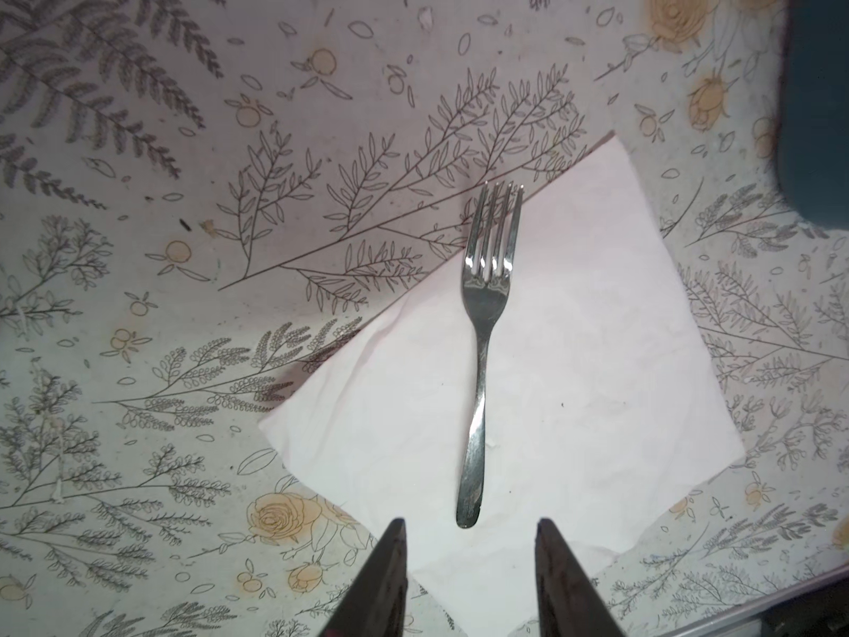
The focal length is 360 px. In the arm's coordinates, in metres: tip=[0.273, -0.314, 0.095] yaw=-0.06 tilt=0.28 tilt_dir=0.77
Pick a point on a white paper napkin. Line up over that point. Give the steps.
White paper napkin: pixel (610, 428)
Going straight down, the gripper lands at: (437, 400)
Error right in the picture ~ 0.096 m
Error up in the picture ~ -0.023 m
Picture right, in the arm's axes = (cos(yaw), sin(yaw)) = (cos(-0.06), sin(-0.06)) = (0.998, -0.060)
Picture up, in the arm's axes = (-sin(yaw), cos(yaw)) = (0.060, 0.998)
Move = error right * picture right + error up * picture up = 0.096 * (0.998, -0.060) + (-0.023) * (0.060, 0.998) = (0.094, -0.029) m
Goal = tip + move = (0.273, -0.314) + (0.094, -0.029) = (0.367, -0.343) m
Distance to move = sqrt(0.094**2 + (-0.029)**2) = 0.098 m
Lined up before moving (within 0.02 m)? 0.098 >= 0.02, so no
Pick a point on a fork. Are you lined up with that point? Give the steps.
Fork: pixel (486, 273)
Going straight down, the gripper lands at: (437, 400)
Error right in the picture ~ 0.024 m
Error up in the picture ~ 0.058 m
Picture right, in the arm's axes = (cos(yaw), sin(yaw)) = (cos(-0.06), sin(-0.06)) = (0.998, -0.060)
Picture up, in the arm's axes = (-sin(yaw), cos(yaw)) = (0.060, 0.998)
Move = error right * picture right + error up * picture up = 0.024 * (0.998, -0.060) + 0.058 * (0.060, 0.998) = (0.027, 0.056) m
Goal = tip + move = (0.273, -0.314) + (0.027, 0.056) = (0.300, -0.258) m
Distance to move = sqrt(0.027**2 + 0.056**2) = 0.062 m
Lined up (within 0.02 m)? 0.062 >= 0.02, so no
